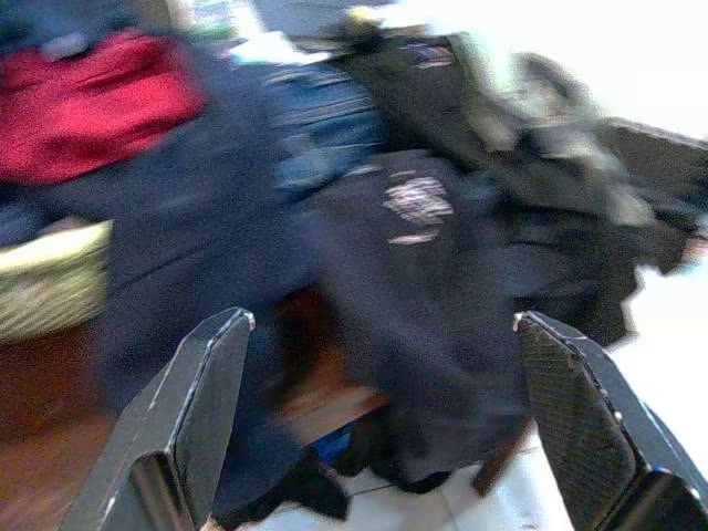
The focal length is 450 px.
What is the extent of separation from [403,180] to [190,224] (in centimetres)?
18.7

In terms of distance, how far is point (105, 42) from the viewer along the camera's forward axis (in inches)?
10.52

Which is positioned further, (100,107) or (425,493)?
(425,493)

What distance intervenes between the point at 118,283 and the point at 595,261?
0.300m

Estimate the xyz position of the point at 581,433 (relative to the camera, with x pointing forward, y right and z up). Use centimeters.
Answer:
(7.9, 4.3, -3.2)

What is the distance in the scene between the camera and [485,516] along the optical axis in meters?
0.886

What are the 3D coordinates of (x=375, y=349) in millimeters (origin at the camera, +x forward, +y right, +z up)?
(240, 15, -50)

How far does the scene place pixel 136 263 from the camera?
6.21 inches

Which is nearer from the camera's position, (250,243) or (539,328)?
(539,328)

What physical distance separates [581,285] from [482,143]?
0.137 m

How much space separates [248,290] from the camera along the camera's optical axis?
0.574 feet

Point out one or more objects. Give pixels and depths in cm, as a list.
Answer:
- black garment [444,289]: 27.3 cm

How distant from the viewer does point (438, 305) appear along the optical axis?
26.5cm

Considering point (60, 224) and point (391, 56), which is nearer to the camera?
point (60, 224)

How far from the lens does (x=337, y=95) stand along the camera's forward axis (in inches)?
14.46

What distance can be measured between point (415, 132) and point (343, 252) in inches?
6.35

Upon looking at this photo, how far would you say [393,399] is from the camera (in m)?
0.248

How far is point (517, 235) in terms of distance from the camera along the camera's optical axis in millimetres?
314
